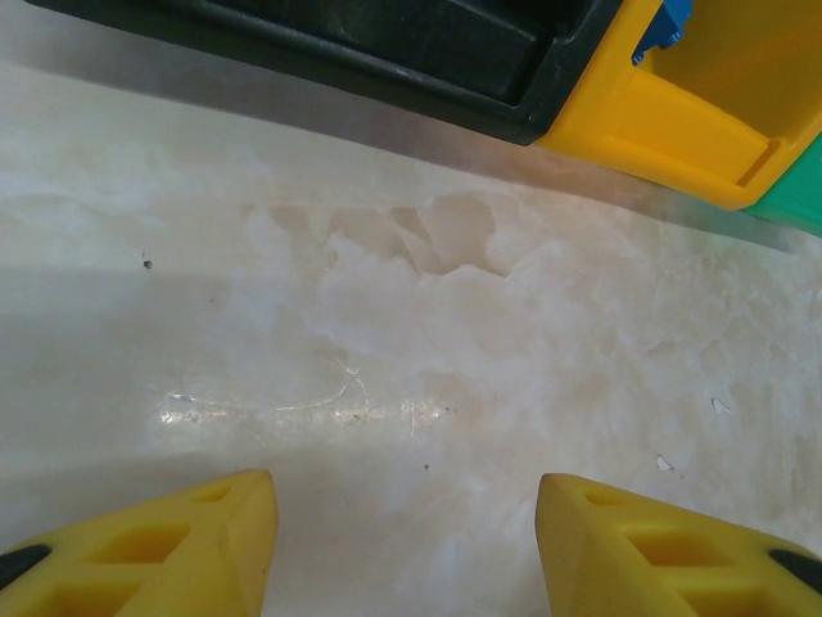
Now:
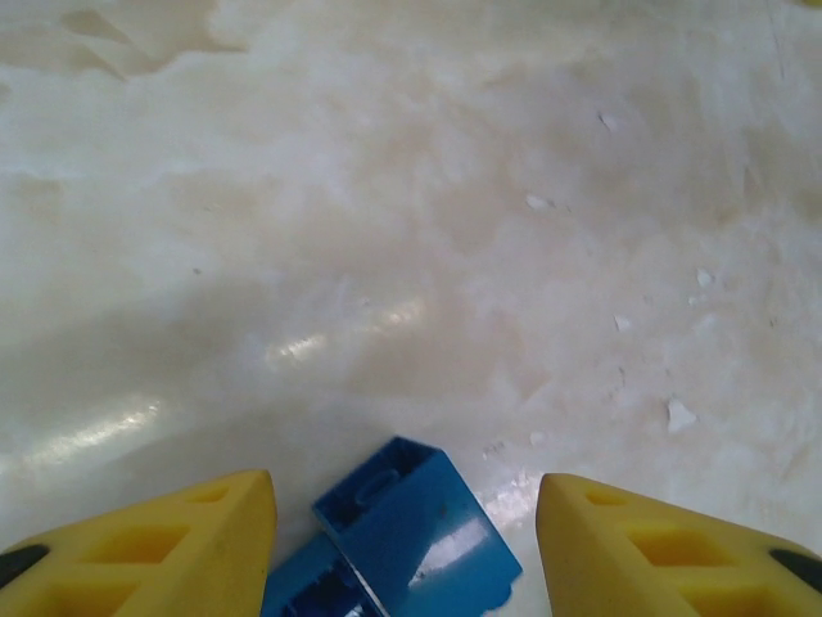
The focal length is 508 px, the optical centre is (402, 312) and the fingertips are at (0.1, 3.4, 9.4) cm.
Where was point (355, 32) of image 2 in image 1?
[576, 282]
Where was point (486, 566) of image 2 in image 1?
out of view
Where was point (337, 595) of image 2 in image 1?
out of view
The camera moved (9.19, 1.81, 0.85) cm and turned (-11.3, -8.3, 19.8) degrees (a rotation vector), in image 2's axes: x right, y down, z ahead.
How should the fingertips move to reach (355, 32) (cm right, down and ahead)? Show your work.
Same point in image 1: (576, 282)
Lens distortion: small
Corrected for the turn = (576, 282) rotated by (11.3, 8.3, -19.8) degrees = (630, 97)
Disparity in x = 630 - 355 = 275 px
Pixels from centre = 630 - 402 = 228 px
Depth = (focal length × move right - pixels from centre × move ahead) / disparity = (508 × 9.19 - 228 × 0.85) / 275 = (4668.52 - 193.8) / 275 = 4474.72 / 275 = 16.3 cm
Right of the camera = (x - centre x) × depth / focal length = (355 - 402) × 16.3 / 508 = -1.5 cm
Down from the camera = (y - centre y) × depth / focal length = (32 - 312) × 16.3 / 508 = -9.0 cm
From the fingertips = (right, down, depth) - fingertips = (-1.5, -9.0, 16.3) - (0.1, 3.4, 9.4) = (-1.6, -12.4, 6.9) cm
Would closing now pinch that exact spot? no
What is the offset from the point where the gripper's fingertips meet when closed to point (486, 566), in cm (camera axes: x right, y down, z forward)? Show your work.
Same point in image 1: out of view, so can't triangulate
Depth ≈ 12.2 cm
Right of the camera = (x - centre x) × depth / focal length = (486 - 402) × 12.2 / 508 = 2.0 cm
Down from the camera = (y - centre y) × depth / focal length = (566 - 312) × 12.2 / 508 = 6.1 cm
From the fingertips = (right, down, depth) - fingertips = (2.0, 6.1, 12.2) - (0.1, 3.4, 9.4) = (1.9, 2.7, 2.8) cm
Would closing now pinch that exact spot? no
